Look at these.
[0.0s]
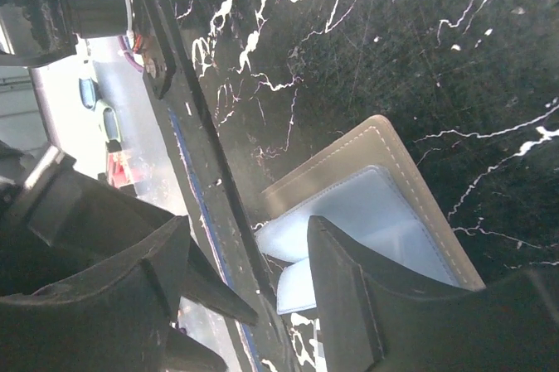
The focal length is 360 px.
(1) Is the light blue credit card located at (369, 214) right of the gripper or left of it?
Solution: Right.
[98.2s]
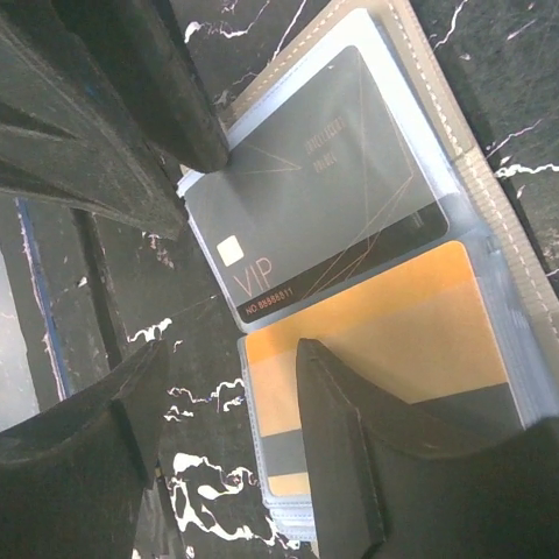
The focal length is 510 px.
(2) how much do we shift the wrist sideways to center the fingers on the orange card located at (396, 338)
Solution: 4.9 cm to the right.
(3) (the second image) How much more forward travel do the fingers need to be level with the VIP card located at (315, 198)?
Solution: 3.2 cm.
